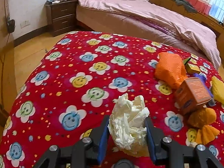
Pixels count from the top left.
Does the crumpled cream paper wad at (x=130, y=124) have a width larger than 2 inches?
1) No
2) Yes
1) No
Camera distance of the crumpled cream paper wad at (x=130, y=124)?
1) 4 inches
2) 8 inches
1) 4 inches
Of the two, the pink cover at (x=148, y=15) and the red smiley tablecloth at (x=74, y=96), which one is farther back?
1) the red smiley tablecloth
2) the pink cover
2) the pink cover
